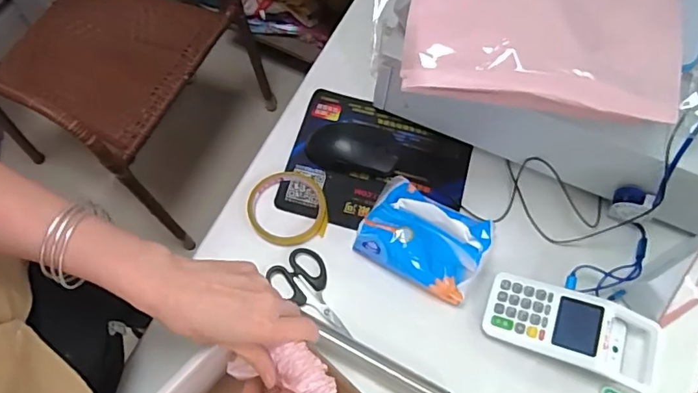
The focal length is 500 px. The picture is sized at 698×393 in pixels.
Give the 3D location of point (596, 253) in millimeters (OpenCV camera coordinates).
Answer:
(278, 64, 575)

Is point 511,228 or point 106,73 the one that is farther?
point 106,73

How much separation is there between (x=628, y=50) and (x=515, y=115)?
0.511 ft

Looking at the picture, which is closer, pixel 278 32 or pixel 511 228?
pixel 511 228

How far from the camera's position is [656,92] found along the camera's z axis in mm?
410

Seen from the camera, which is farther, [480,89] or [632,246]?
[632,246]

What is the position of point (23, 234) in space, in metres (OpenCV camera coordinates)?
(-0.221, 0.026, 0.335)

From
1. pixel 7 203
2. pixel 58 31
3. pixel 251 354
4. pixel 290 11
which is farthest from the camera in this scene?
pixel 290 11

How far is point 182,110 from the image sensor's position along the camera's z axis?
5.353 feet

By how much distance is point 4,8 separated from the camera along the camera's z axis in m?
1.354

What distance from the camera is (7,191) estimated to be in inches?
12.98

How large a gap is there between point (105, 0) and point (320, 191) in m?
0.875

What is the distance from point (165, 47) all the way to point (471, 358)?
38.90 inches

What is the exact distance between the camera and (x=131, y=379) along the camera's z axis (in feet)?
1.654

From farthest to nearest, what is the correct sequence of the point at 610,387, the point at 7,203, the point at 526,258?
the point at 526,258
the point at 610,387
the point at 7,203

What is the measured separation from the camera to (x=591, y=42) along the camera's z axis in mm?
428

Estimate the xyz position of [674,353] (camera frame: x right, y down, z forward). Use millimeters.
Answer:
(338, 163, 531)

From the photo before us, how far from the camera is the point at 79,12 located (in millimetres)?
1147

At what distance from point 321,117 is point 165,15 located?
71.3 centimetres

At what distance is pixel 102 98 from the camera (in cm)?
112.9

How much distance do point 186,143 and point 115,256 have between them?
1368 mm

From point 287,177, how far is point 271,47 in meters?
0.997

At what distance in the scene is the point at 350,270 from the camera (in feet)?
1.850
